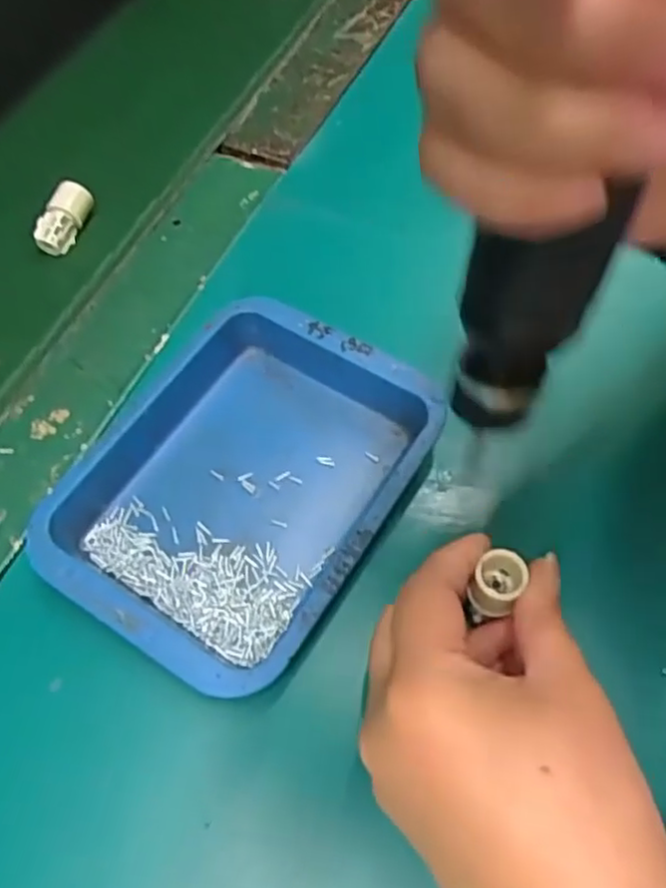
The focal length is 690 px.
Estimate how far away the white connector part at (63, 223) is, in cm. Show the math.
Edge pixels: (81, 184), (44, 253)
True size ≈ 4.5 cm
Size in pixels = √((81 - 44)² + (253 - 184)²) = 78 px
Depth = focal length × true size / size in pixels = 690 × 4.5 / 78 = 39.8 cm
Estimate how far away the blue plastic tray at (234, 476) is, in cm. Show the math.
Edge pixels: (352, 336), (131, 644)
True size ≈ 16.2 cm
Size in pixels = √((352 - 131)² + (644 - 336)²) = 379 px
Depth = focal length × true size / size in pixels = 690 × 16.2 / 379 = 29.5 cm
